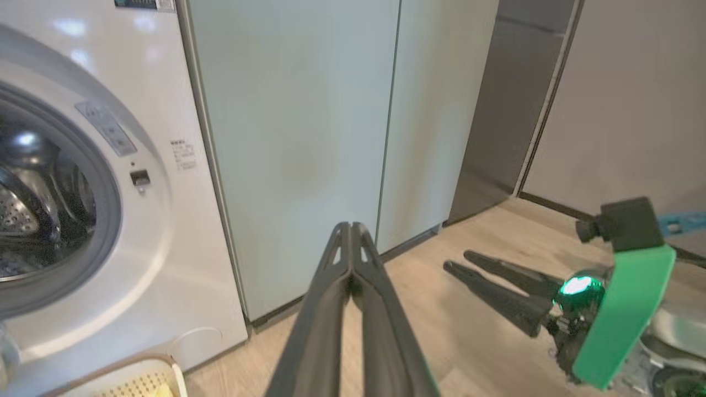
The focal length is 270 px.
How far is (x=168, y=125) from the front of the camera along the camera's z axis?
0.369 m

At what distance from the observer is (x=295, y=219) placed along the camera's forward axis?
0.558m

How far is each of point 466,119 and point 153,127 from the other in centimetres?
80.6

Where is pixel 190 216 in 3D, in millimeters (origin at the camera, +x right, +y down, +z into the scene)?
(-254, 36, 428)

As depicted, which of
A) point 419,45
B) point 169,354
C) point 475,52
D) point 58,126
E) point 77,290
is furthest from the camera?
point 475,52

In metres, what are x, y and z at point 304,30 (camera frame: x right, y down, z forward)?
(-0.076, -0.266, 0.437)

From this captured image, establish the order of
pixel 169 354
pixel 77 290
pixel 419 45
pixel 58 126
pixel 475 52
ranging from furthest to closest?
pixel 475 52 > pixel 419 45 > pixel 169 354 > pixel 77 290 > pixel 58 126

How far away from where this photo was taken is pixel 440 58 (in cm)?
67.9

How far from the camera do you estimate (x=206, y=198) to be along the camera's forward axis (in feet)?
1.424

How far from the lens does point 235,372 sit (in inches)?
23.77

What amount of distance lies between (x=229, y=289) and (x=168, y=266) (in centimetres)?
12.1

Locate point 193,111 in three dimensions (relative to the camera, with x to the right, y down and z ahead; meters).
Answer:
(-0.222, -0.117, 0.381)

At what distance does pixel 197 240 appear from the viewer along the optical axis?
44.9 cm

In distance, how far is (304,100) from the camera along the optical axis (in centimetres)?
48.1

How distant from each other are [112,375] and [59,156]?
371 mm

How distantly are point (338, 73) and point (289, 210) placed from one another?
27.8 centimetres

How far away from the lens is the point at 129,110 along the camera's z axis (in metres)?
0.337

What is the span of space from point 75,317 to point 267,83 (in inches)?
18.02

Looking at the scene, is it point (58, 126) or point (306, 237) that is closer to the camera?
point (58, 126)

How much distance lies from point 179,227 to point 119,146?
141 mm

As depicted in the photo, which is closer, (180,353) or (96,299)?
(96,299)

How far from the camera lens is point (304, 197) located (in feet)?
1.816

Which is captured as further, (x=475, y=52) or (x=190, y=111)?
(x=475, y=52)
